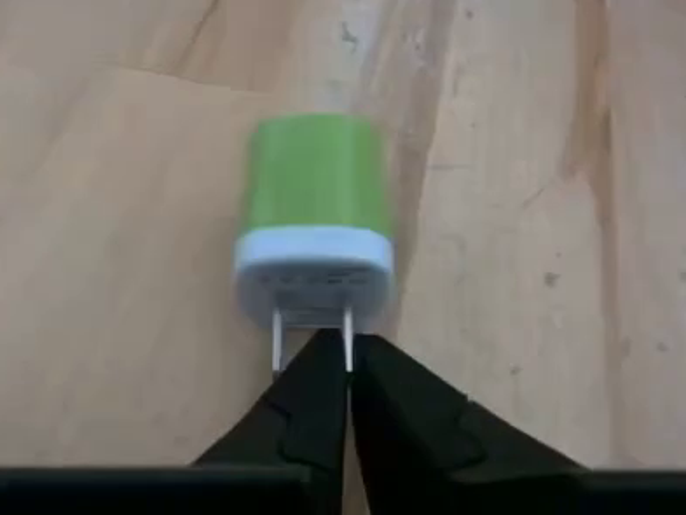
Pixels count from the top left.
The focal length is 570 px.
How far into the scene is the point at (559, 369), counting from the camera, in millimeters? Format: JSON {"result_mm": 114}
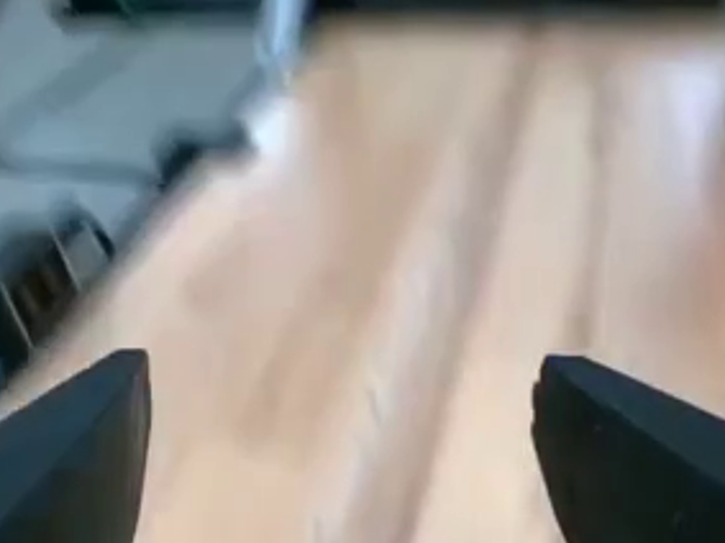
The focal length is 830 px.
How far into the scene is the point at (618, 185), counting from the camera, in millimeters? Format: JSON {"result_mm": 435}
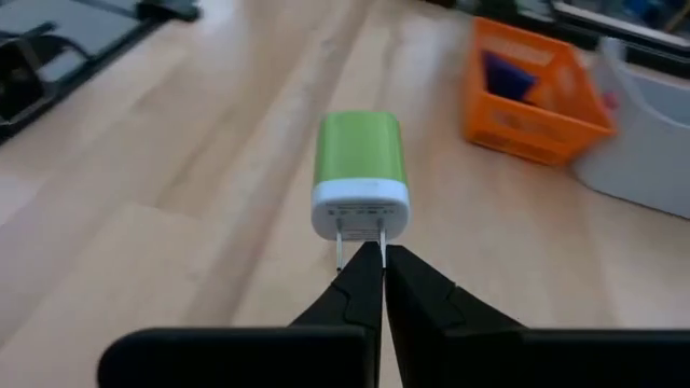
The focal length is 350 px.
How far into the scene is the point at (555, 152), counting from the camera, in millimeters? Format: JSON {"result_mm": 292}
